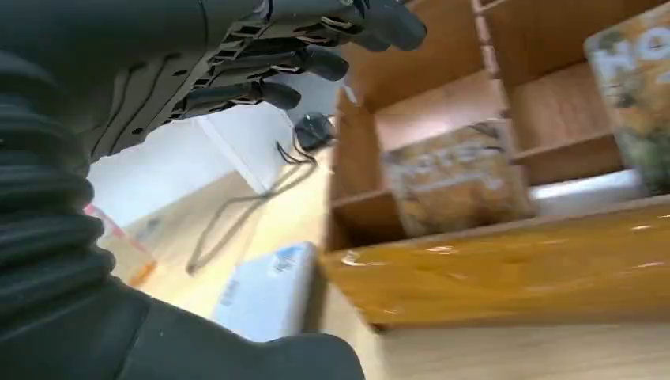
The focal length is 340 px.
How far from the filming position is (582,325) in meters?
0.172

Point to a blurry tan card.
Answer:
[453, 177]

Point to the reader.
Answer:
(264, 289)
